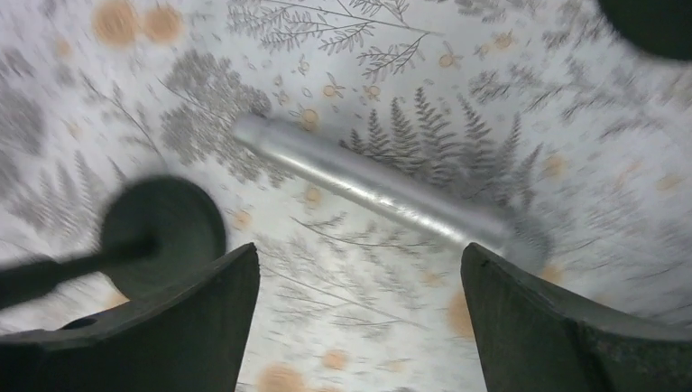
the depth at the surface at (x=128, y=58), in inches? Roughly 12.7 inches from the viewpoint.
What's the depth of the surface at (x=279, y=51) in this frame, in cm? Around 30.2 centimeters.
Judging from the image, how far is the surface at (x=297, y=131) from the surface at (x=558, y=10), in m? Estimated: 0.203 meters.
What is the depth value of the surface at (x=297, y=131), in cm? The surface at (x=297, y=131) sits about 29.3 centimeters away.
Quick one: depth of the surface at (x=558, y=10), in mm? About 267 millimeters from the camera.
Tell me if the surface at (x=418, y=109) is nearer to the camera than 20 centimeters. No
